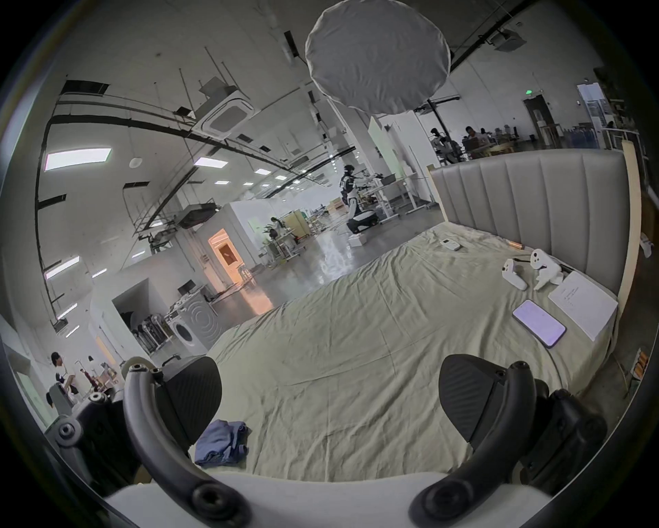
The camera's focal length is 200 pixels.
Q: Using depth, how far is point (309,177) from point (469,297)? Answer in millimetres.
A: about 7723 millimetres
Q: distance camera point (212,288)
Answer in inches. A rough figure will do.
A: about 273 inches
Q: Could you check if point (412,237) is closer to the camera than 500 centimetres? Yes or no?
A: yes
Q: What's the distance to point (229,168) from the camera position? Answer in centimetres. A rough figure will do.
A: about 653 centimetres
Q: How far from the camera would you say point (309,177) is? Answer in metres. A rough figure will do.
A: about 7.26 metres
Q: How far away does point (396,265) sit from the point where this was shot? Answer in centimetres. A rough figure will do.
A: about 101 centimetres
